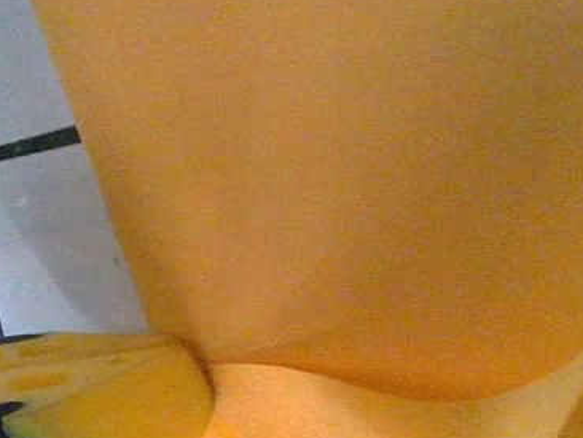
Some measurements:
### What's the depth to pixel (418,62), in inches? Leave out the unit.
3.1

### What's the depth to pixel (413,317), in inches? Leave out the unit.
3.3

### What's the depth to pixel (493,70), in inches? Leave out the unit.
2.8

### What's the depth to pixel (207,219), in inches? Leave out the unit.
4.4

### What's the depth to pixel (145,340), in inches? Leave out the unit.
4.8

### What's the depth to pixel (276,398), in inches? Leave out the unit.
4.3

